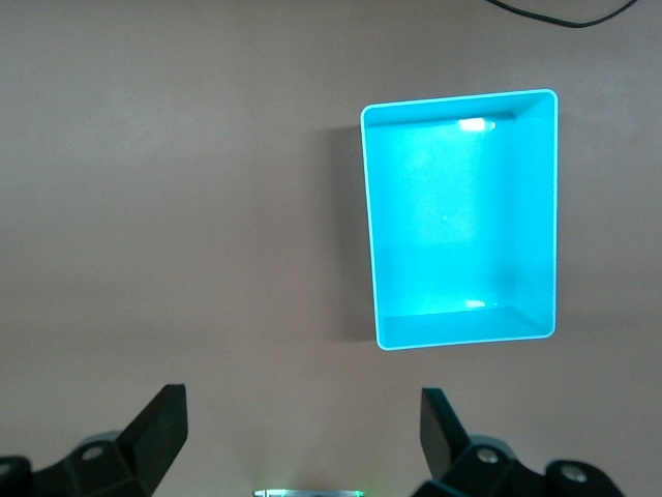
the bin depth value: 21.9 inches.
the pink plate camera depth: Can't see any pink plate.
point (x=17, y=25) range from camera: 22.6 inches.
